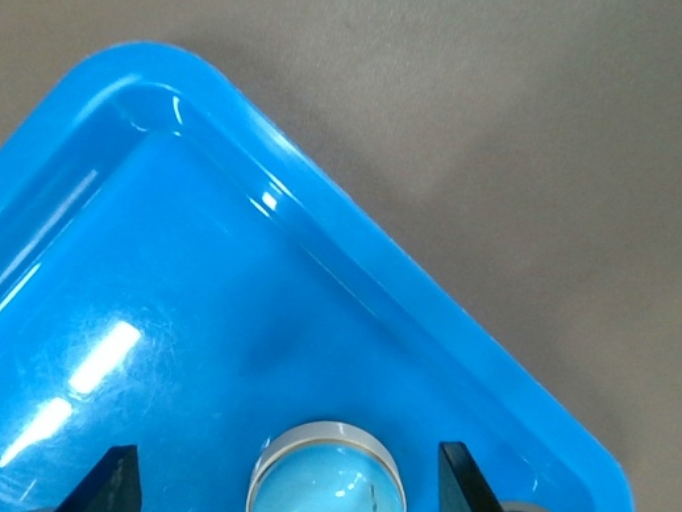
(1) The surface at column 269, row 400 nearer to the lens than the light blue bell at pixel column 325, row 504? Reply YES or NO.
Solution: NO
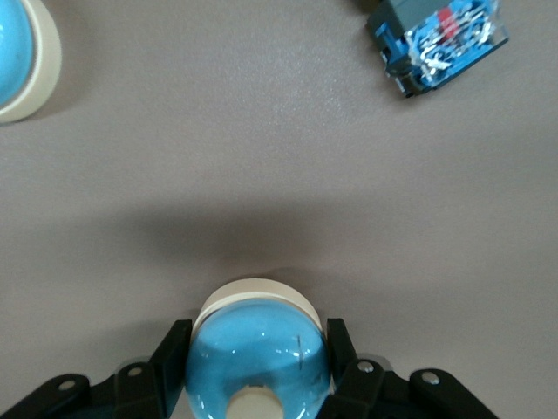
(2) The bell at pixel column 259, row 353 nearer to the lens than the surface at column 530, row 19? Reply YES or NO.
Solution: YES
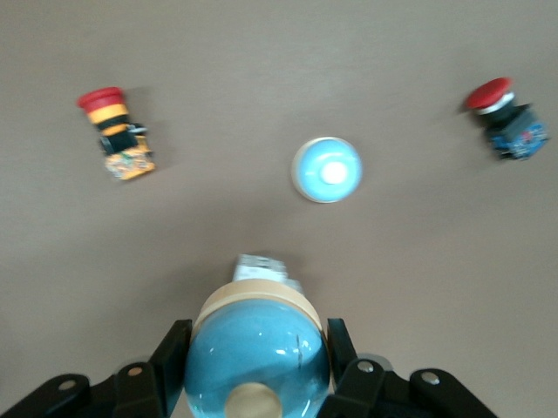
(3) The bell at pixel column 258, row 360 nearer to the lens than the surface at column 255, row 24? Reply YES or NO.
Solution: YES
